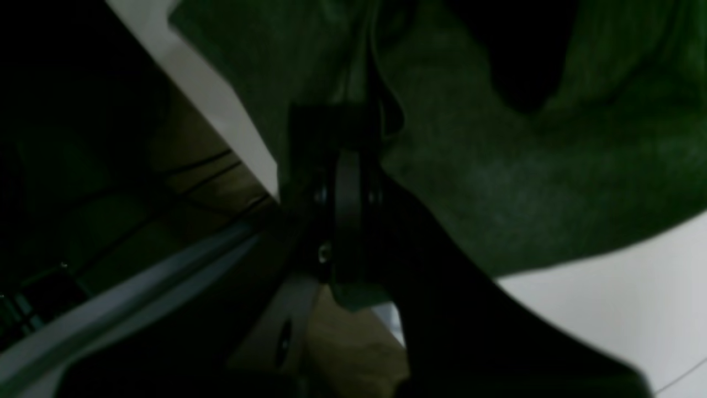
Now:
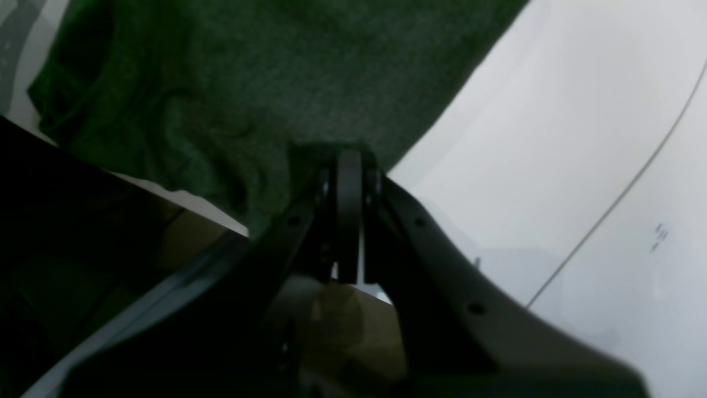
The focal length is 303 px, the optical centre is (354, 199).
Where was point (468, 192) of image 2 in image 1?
[572, 304]
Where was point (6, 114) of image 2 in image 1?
[116, 0]
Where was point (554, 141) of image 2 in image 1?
[691, 298]
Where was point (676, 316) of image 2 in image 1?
out of view
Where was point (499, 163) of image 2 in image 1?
[620, 293]
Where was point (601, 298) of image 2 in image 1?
out of view
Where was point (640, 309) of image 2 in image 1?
out of view
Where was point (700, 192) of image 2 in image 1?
out of view
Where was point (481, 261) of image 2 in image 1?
hidden
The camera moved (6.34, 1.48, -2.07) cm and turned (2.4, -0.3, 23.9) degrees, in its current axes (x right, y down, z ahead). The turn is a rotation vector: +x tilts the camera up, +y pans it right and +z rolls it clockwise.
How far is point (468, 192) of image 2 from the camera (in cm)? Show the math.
Same point in image 1: (572, 304)
Lens distortion: small
Without the rotation = (572, 304) rotated by (-2.4, 0.3, -23.9) degrees = (603, 219)
Disparity in x = 603 − 468 = 135 px
Pixels from centre = 603 − 354 = 249 px
Depth = (focal length × move right − pixels from centre × move ahead) ÷ disparity = (303 × 6.34 − 249 × (-2.07)) ÷ 135 = (1921.02 − (-515.43)) ÷ 135 = 2436.45 ÷ 135 = 18.0 cm
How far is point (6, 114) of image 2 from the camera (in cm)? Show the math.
Same point in image 1: (116, 0)
Lens distortion: too large to triangulate
Depth ≈ 20.2 cm
